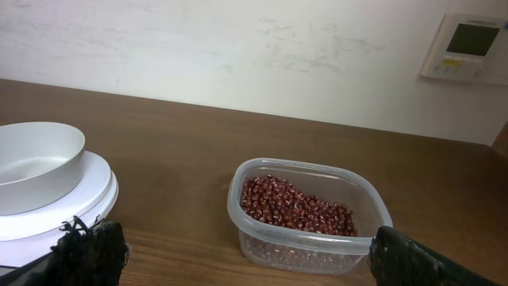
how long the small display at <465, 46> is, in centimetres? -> 7.9 centimetres.
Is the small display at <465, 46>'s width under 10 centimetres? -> Yes.
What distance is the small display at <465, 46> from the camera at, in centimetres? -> 51.9 centimetres.
